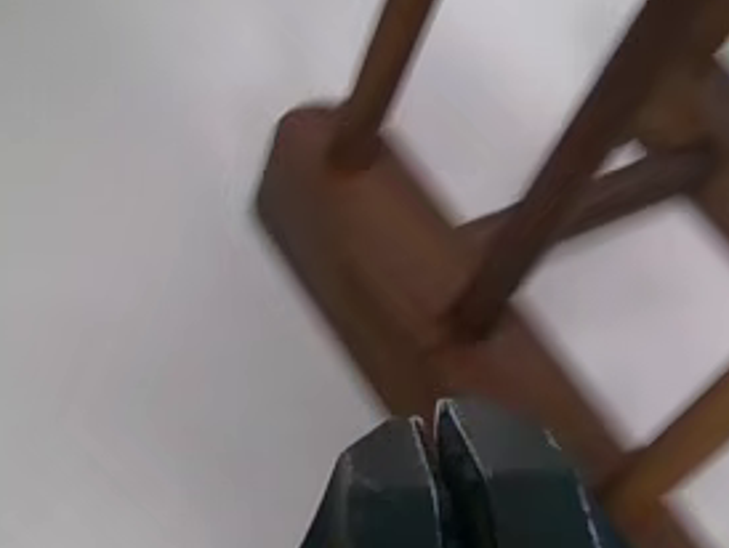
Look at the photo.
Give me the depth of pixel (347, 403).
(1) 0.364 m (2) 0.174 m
2

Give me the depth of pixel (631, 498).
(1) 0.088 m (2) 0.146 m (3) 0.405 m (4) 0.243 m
2

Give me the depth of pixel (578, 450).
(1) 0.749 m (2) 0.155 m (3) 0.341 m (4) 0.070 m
2

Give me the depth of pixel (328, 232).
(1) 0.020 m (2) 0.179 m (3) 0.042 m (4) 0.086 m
2

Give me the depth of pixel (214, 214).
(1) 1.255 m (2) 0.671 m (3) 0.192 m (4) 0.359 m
3

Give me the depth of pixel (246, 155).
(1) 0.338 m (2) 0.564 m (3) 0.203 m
3

